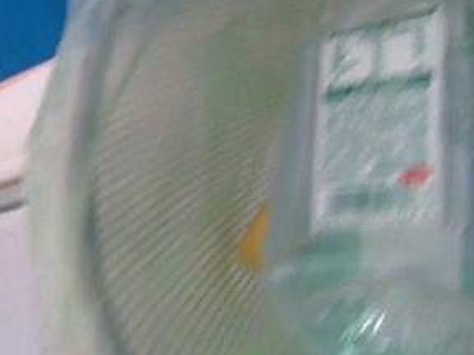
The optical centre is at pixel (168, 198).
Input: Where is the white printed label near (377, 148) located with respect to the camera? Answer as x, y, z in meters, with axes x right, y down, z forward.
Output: (0.049, -0.012, 0.150)
